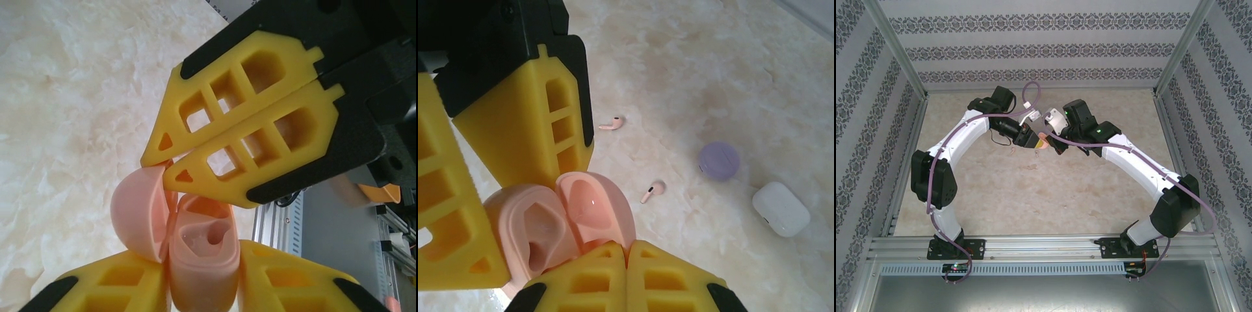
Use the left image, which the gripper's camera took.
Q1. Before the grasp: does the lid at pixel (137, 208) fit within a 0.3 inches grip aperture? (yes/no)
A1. no

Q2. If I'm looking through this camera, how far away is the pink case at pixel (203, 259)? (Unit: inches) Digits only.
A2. 2.7

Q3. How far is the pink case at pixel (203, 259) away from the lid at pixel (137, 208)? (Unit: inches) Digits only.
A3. 0.9

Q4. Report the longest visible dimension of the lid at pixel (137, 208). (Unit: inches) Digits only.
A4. 1.1

